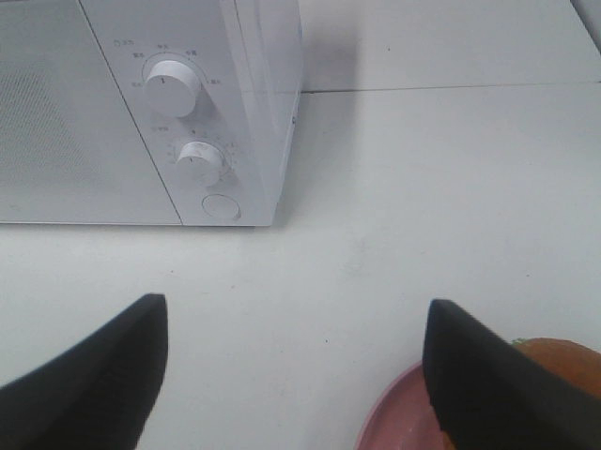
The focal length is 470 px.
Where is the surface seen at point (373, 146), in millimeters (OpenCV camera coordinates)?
(84, -71, 541)

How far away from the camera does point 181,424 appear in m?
0.357

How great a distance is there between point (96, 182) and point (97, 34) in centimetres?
15.8

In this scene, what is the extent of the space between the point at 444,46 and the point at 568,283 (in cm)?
38.9

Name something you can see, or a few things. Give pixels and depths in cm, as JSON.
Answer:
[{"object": "round pink plate", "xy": [394, 423], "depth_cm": 33.4}]

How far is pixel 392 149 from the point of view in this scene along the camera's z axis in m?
0.534

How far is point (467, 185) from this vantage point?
485 mm

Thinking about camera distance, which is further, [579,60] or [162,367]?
[579,60]

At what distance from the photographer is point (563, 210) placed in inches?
17.72

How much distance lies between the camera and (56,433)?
6.4cm

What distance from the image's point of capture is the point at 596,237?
0.426 metres

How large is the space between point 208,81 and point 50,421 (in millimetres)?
303

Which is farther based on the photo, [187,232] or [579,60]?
[579,60]

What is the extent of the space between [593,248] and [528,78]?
0.263 m

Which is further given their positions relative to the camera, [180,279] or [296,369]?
[180,279]

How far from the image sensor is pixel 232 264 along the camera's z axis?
1.486ft

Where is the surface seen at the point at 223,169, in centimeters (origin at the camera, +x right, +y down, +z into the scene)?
(-6.6, -3.4, 40.2)

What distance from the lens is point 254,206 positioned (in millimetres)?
441
